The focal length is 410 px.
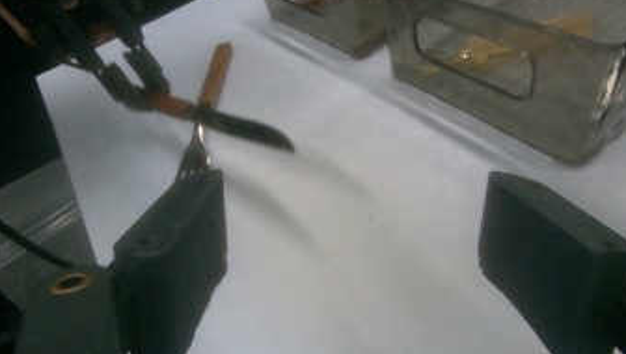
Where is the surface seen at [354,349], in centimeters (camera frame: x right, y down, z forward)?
(1.9, 7.8, 18.5)

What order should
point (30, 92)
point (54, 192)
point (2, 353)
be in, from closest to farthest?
point (2, 353) < point (30, 92) < point (54, 192)

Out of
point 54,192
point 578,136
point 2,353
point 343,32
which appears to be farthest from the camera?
point 54,192

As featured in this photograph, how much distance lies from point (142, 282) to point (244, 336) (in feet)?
0.489

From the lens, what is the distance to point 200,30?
0.442m

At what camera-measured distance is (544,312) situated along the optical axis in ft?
0.260

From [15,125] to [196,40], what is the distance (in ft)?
3.683

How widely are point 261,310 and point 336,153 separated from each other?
0.366 ft

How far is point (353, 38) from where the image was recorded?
32.2 cm

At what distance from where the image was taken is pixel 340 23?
0.321m

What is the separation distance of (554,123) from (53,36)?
0.993 ft

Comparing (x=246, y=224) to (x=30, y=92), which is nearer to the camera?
(x=246, y=224)

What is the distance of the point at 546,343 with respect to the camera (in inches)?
3.13

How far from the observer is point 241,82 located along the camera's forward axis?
35.5 centimetres

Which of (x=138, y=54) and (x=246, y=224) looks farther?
(x=138, y=54)

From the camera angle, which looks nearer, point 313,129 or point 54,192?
point 313,129

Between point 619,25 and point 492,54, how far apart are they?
93mm

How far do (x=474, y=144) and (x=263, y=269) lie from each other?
5.77 inches

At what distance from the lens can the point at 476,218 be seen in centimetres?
21.4

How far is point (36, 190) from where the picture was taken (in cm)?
141.8

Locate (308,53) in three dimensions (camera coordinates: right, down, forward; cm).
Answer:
(-0.4, -11.1, 36.1)

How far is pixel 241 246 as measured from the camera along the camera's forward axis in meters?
0.239

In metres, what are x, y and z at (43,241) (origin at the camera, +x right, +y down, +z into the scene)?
(-0.835, 0.199, 1.259)
